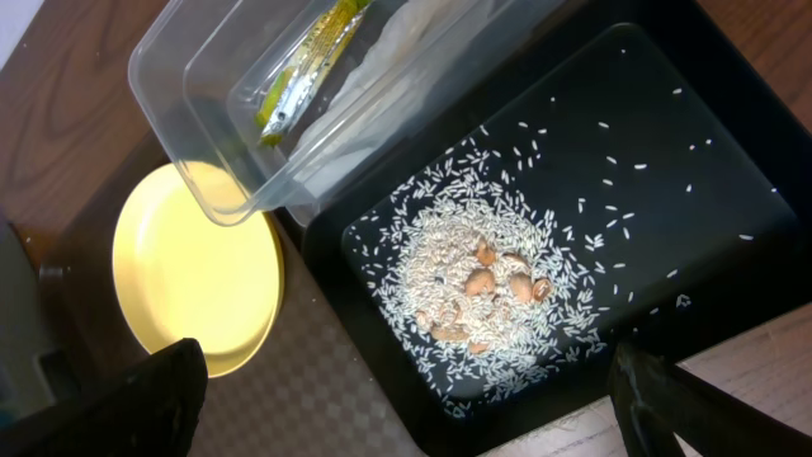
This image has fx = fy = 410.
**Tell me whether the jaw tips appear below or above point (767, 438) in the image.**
above

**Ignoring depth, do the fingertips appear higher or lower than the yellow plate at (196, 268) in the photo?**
lower

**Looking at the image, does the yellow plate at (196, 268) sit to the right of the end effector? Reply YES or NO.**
NO

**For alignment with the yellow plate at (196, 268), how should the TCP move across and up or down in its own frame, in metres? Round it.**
left 0.19; down 0.12

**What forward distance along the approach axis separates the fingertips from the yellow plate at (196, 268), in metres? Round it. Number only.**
0.25

